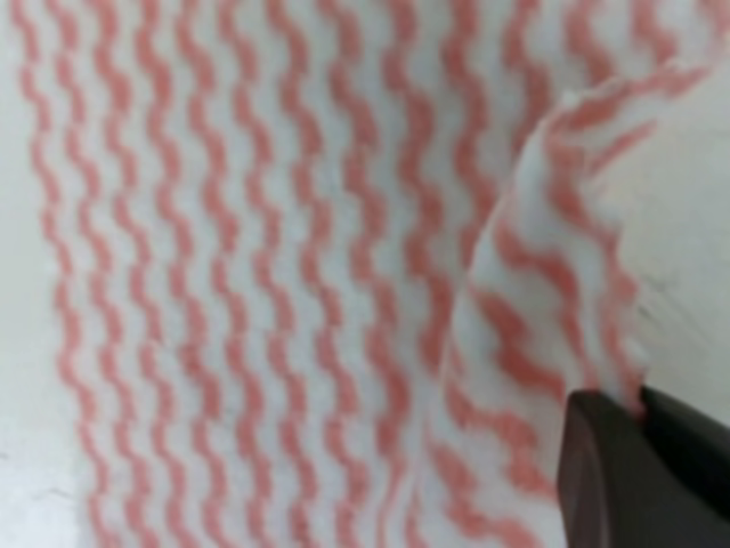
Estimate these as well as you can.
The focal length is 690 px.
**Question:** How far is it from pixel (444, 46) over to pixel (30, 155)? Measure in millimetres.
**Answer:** 116 mm.

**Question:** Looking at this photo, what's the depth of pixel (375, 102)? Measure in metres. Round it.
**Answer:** 0.16 m.

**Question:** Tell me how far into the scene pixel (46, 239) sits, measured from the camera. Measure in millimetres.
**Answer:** 191 mm.

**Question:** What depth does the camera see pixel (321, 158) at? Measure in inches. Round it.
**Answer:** 6 in.

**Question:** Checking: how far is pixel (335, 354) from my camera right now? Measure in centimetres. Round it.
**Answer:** 16 cm.

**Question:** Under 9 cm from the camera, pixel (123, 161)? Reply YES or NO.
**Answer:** NO.

